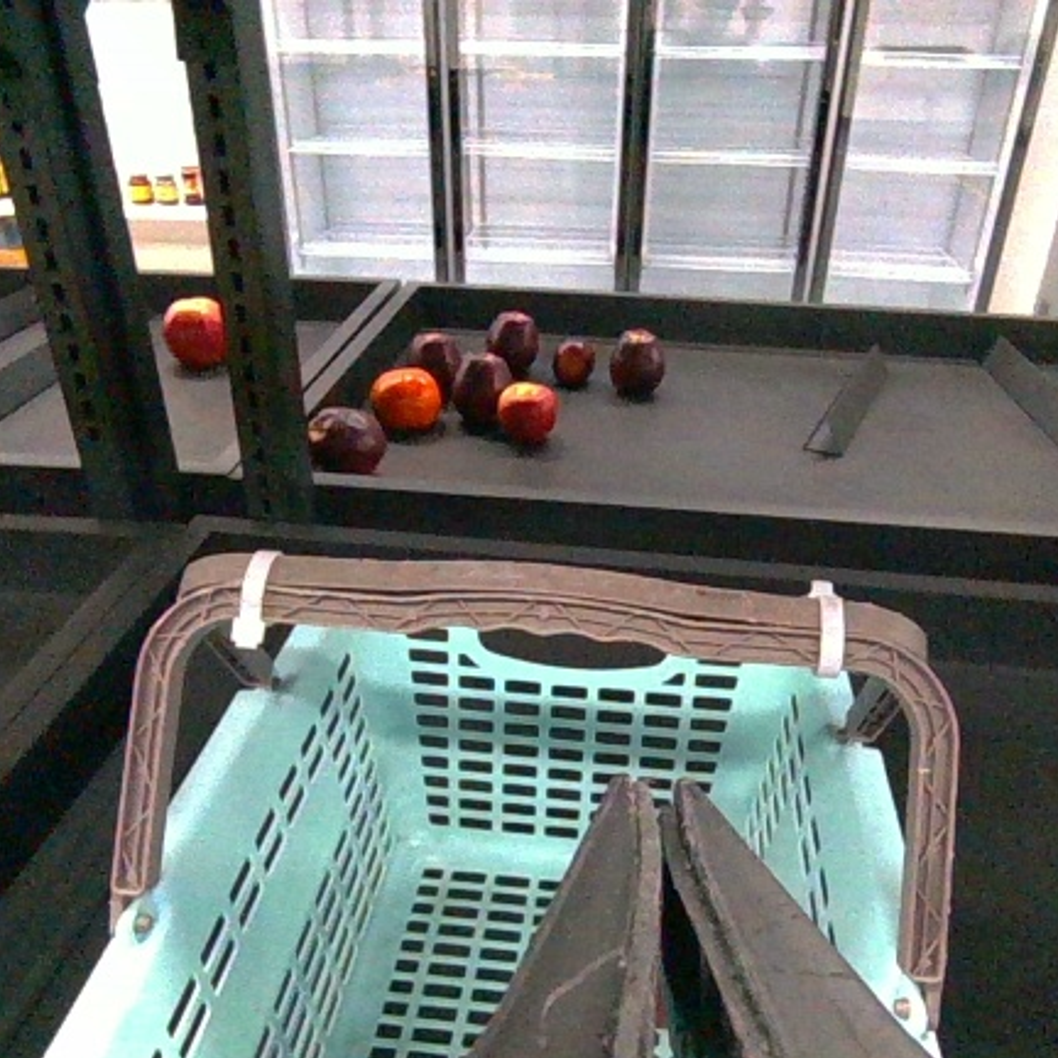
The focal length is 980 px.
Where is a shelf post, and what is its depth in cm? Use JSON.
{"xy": [224, 50], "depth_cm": 67.1}
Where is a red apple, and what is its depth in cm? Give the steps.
Location: (527, 405)
Endpoints: (527, 383), (527, 444)
Span in pixels = 444 - 383 = 61 px
Actual span ≈ 7.4 cm
Depth = focal length * actual span / span in pixels = 980 * 7.4 / 61 = 118.9 cm
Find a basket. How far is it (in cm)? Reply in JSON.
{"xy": [380, 814], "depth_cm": 59.4}
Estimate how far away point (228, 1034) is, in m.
0.396
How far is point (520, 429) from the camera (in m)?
1.195
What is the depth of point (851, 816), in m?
0.400
